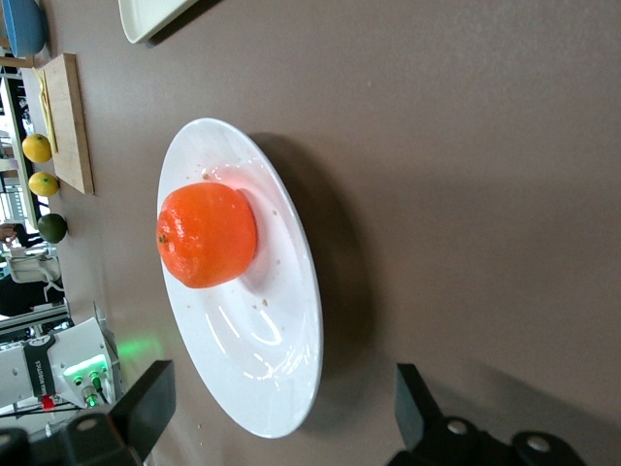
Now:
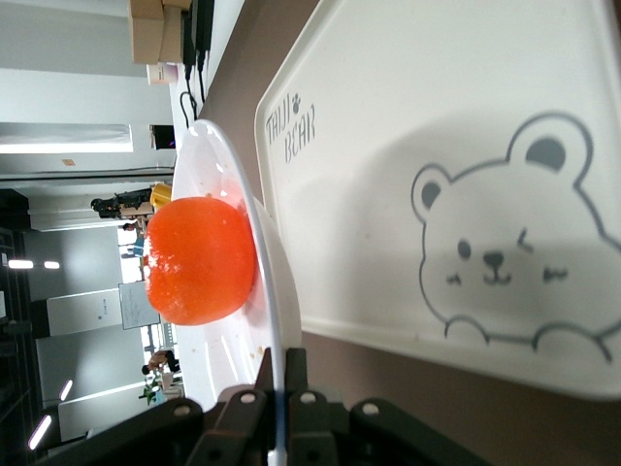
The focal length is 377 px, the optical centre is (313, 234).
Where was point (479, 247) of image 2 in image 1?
out of view
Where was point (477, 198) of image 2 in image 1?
out of view
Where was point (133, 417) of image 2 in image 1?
on the gripper
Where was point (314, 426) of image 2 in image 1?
on the gripper
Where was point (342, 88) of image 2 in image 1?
out of view
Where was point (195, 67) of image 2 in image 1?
out of view
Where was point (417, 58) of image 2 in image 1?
out of view
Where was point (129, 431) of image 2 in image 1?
on the gripper
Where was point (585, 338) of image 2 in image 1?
out of view
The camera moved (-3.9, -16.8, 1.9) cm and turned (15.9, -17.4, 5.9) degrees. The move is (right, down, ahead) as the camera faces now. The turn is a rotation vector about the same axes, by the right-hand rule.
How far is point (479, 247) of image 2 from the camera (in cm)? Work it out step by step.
Same point in image 1: out of view, so can't triangulate
Estimated depth ≈ 19.1 cm
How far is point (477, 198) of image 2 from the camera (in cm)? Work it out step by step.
Same point in image 1: out of view, so can't triangulate
Estimated depth ≈ 18.9 cm
